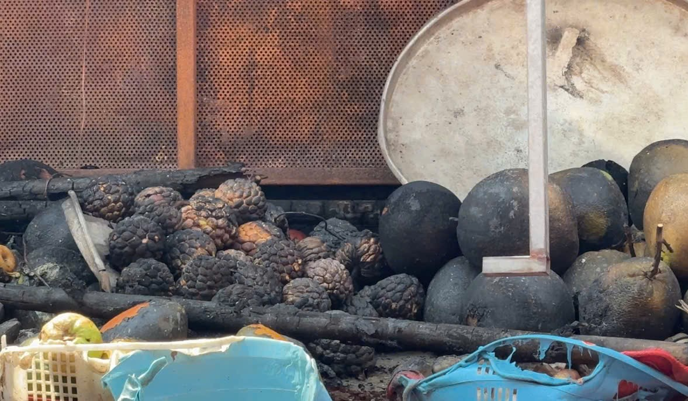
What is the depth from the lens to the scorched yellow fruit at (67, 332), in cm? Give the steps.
Edge pixels: (39, 333), (104, 352)
Real size across the view ≈ 25.0 cm
Apparent size = sqrt((104 - 39)^2 + (352 - 333)^2) = 68 px
Focal length ≈ 900 px
Distance from the camera = focal length * real size / apparent size = 900 * 25.0 / 68 = 330.9 cm
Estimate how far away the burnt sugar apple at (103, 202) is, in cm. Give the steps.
Edge pixels: (80, 192), (129, 209)
Real size across the view ≈ 30.2 cm
Apparent size = sqrt((129 - 80)^2 + (209 - 192)^2) = 52 px
Distance from the camera = focal length * real size / apparent size = 900 * 30.2 / 52 = 522.7 cm
